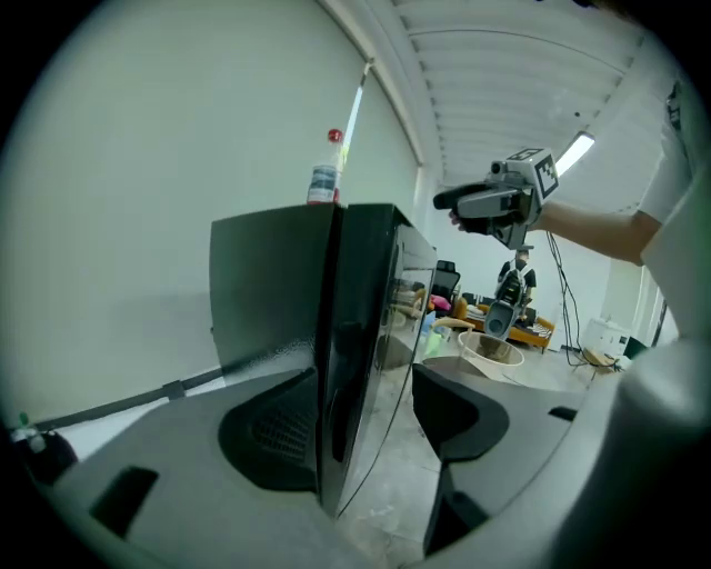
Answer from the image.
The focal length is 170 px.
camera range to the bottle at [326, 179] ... 0.288m
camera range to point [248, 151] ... 0.458m
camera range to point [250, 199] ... 0.538m
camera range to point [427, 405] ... 0.072m
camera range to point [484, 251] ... 2.660m
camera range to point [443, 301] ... 2.232m
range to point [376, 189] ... 1.315m
